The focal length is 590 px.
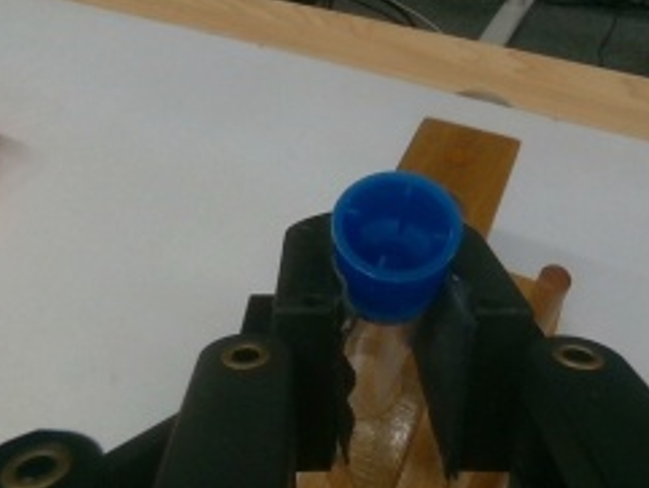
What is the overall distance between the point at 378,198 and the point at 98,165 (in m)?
0.279

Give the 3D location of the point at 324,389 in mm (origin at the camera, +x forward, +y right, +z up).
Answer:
(76, 0, -19)

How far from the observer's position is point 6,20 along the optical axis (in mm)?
442

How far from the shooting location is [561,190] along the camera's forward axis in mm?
304

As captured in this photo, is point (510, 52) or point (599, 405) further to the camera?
point (510, 52)

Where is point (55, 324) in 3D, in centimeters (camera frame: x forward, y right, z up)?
(26.0, -12.0, -3.6)

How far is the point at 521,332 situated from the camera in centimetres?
7.5

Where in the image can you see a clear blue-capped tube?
[397,241]

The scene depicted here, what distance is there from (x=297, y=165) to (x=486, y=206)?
15.8cm

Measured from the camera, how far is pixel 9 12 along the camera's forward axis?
1.475ft

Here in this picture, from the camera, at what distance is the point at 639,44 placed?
1505mm

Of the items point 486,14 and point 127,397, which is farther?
point 486,14

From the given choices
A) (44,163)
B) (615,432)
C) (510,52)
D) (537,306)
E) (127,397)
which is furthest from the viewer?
(510,52)

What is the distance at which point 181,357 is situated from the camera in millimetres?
247

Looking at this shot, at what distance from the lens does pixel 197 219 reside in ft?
0.979

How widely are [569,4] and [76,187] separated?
169.6 cm

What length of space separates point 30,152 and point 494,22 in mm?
1462

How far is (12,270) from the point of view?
11.05 inches
